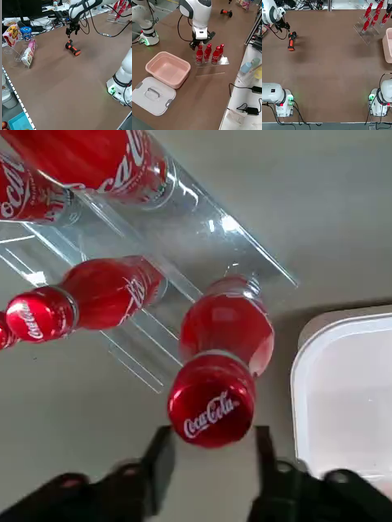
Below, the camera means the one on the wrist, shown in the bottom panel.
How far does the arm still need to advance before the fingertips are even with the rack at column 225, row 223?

Around 26.0 cm

